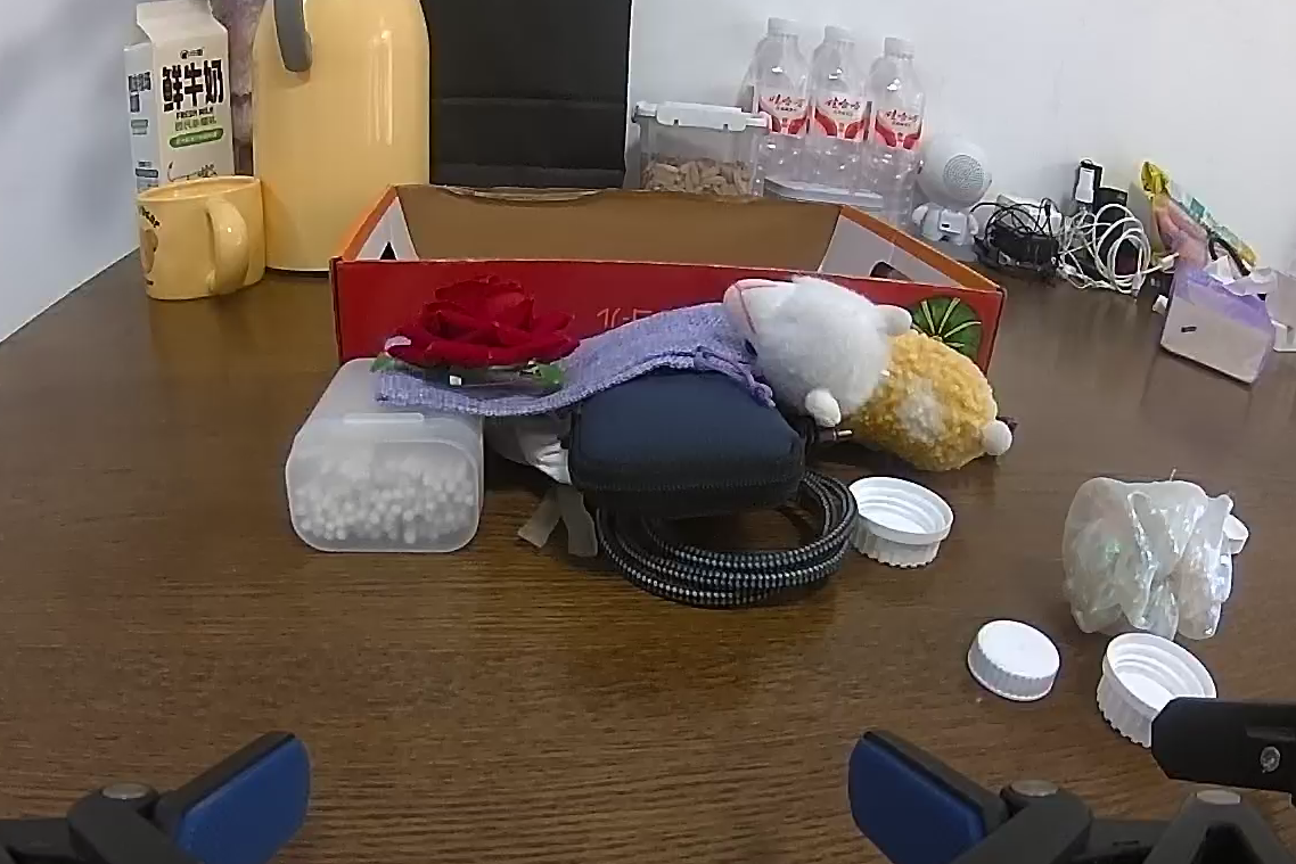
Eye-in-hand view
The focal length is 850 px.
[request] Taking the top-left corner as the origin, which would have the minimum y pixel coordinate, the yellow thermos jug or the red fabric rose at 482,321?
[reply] the yellow thermos jug
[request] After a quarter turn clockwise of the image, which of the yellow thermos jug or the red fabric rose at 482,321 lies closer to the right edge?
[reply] the yellow thermos jug
